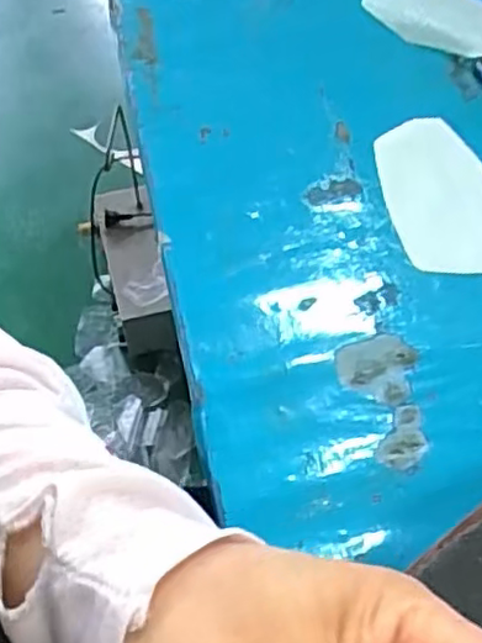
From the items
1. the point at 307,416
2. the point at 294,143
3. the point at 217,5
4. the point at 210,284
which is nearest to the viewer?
the point at 307,416

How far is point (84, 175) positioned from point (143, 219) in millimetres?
195

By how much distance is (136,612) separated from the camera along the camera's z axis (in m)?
0.153

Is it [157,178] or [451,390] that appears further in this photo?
[157,178]

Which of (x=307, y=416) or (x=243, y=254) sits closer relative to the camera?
(x=307, y=416)

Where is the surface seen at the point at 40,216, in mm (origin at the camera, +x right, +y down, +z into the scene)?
(-365, -189, 1402)

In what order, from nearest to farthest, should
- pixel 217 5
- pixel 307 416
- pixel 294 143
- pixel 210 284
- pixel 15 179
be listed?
pixel 307 416, pixel 210 284, pixel 294 143, pixel 217 5, pixel 15 179

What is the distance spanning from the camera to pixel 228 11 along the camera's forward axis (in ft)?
1.526

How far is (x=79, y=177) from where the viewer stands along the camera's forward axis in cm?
133.9

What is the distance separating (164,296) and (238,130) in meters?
0.721

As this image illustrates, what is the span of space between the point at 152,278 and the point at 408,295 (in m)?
0.830

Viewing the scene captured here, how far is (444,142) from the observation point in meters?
0.413

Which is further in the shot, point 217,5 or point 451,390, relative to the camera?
point 217,5

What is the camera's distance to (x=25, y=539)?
19.3cm

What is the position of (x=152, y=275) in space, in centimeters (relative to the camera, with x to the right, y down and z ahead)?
(-13.4, -6.8, 116.2)

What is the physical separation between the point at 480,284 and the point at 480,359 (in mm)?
41

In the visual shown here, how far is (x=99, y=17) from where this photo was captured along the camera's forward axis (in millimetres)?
1644

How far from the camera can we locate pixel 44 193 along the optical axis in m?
1.381

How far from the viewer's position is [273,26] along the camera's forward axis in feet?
1.491

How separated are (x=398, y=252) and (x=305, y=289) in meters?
0.050

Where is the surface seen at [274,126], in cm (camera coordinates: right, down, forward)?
(1.8, -10.3, 41.5)

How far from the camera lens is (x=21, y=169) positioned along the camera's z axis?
55.56 inches

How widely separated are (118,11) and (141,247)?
0.737 m
